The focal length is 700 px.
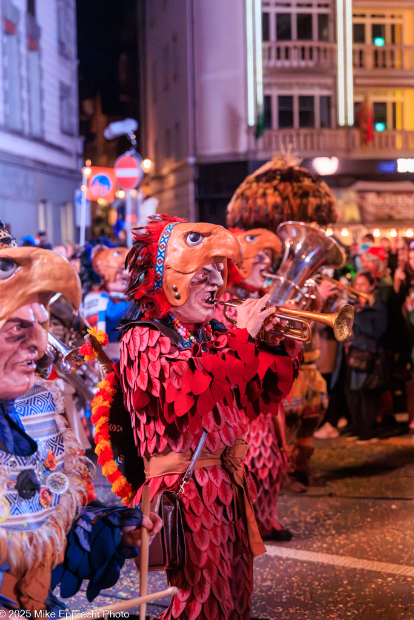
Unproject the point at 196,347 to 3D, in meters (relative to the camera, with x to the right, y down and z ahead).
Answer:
(-0.04, 0.14, 2.70)

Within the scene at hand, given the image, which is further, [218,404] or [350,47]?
[350,47]

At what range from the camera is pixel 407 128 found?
618 inches

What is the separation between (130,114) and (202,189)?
7259 mm

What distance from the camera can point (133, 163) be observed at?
38.5 ft

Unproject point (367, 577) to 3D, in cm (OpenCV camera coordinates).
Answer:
(91, 151, 394)

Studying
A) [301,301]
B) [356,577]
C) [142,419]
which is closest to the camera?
[142,419]

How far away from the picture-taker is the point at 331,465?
6.28 metres

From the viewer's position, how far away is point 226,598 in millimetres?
2709

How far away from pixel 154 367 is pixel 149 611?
5.64 ft

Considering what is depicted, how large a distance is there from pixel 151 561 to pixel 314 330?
348 cm

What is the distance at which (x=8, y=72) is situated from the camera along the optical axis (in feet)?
21.7

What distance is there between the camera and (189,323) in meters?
2.94

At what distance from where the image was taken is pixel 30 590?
1.97 m

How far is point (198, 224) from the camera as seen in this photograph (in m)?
2.82

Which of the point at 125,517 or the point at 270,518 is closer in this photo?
the point at 125,517

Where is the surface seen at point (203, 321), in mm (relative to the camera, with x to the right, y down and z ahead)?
(-15, 50, 2938)

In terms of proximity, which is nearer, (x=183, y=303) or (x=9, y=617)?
(x=9, y=617)

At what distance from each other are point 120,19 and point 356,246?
5.22m

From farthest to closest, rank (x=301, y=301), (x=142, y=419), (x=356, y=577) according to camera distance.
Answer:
(x=301, y=301)
(x=356, y=577)
(x=142, y=419)

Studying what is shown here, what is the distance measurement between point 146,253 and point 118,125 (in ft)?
15.2

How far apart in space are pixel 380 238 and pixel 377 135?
4.10m

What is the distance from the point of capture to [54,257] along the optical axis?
1.97 meters
